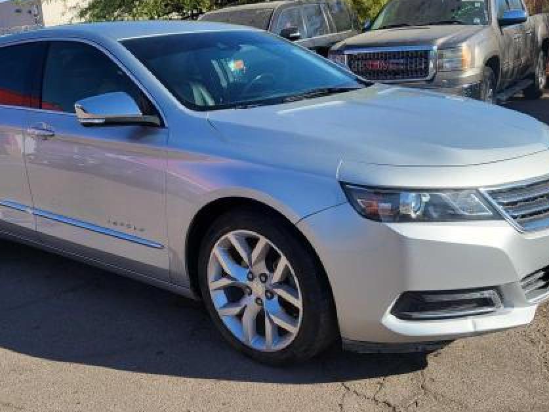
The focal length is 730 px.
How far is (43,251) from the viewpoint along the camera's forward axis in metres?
5.67

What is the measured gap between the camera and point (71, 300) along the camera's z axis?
464 cm

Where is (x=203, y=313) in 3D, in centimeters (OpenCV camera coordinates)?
(-42, 64, 432)

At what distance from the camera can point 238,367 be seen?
360 cm

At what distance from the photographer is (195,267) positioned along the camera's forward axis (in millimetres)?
3808

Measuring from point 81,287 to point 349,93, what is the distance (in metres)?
2.16

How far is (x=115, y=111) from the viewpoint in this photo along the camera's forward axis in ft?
12.2

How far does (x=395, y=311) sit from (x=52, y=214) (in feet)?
7.72

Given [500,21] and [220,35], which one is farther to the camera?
[500,21]

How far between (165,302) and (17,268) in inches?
56.7

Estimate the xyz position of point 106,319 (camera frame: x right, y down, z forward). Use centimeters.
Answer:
(-99, 67, 430)

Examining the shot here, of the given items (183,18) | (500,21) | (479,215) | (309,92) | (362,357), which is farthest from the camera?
(183,18)

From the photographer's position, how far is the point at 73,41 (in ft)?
14.8

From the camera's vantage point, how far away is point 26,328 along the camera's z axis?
13.9ft

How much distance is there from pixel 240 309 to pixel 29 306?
166cm

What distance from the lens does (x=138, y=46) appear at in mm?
4265

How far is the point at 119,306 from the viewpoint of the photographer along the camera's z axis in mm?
4502

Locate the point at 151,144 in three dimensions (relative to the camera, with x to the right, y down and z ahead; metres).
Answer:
(-0.63, -0.32, 3.79)

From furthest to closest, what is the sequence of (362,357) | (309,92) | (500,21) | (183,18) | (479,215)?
(183,18) > (500,21) > (309,92) > (362,357) > (479,215)

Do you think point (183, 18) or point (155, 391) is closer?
point (155, 391)

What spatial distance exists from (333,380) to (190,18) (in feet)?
43.8

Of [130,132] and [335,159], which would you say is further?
[130,132]

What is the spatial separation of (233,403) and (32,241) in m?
2.15
